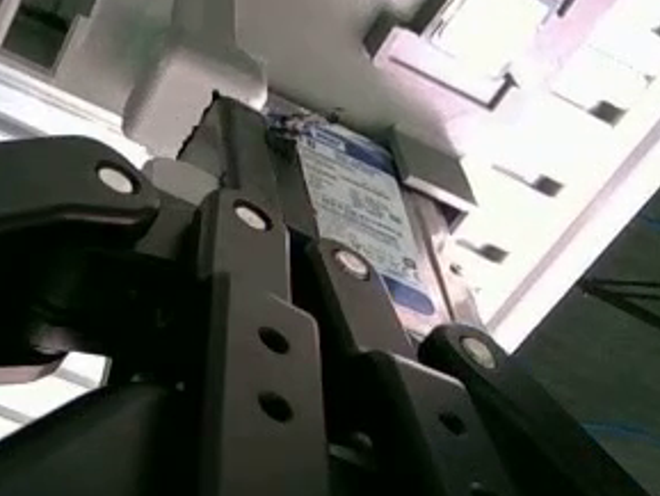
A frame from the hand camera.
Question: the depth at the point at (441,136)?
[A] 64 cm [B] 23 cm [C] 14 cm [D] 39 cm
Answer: D

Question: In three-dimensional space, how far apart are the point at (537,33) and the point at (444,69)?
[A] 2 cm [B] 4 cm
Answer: B

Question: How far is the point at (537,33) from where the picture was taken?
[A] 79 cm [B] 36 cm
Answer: B

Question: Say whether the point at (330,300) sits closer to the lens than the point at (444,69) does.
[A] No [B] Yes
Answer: B

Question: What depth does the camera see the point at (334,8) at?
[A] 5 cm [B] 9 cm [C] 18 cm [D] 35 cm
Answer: D

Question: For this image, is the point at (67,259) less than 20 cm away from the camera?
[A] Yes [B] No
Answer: A

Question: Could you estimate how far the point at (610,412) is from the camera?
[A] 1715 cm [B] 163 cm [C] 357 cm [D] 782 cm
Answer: B

